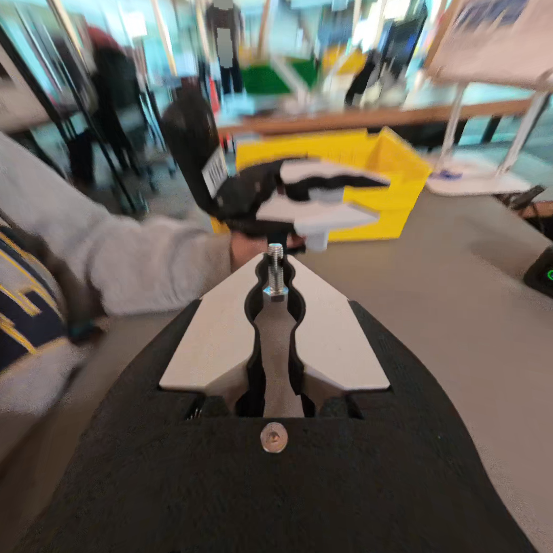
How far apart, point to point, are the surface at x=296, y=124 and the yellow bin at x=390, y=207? Somewhere around 39.5 centimetres.
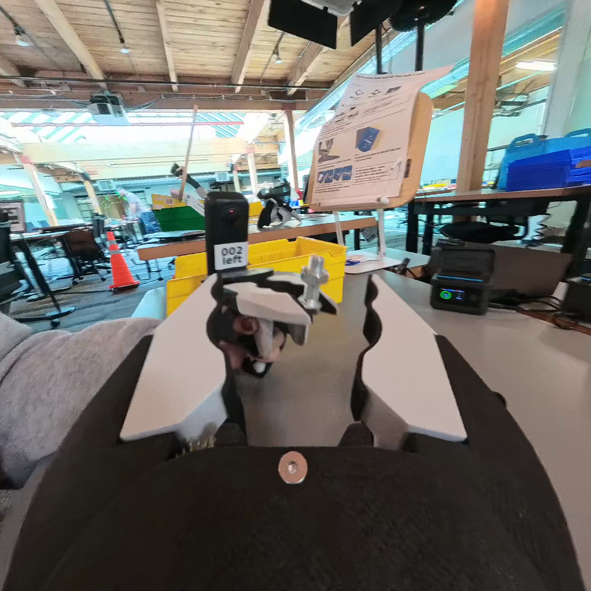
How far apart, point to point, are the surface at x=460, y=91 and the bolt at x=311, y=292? Somewhere around 615.5 centimetres.
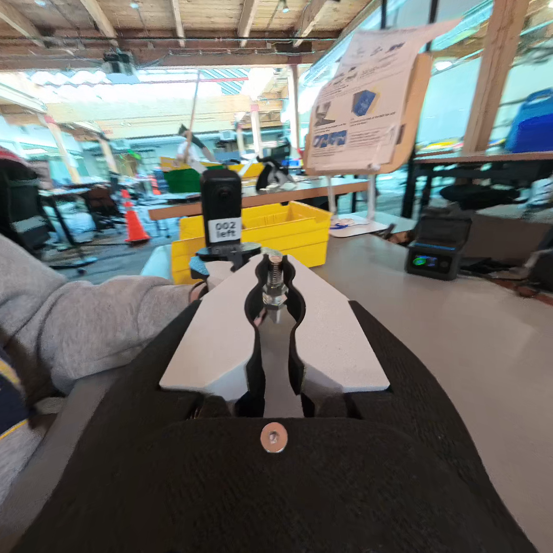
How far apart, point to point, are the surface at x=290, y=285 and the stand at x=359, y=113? Somewhere around 67.6 centimetres.
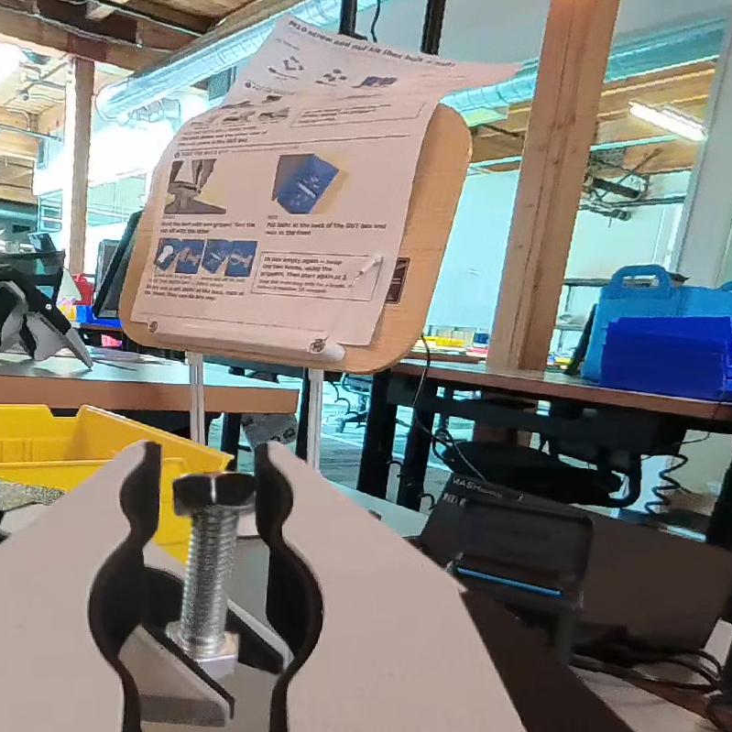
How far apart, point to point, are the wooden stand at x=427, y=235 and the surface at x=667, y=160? Somewhere around 430.1 centimetres.
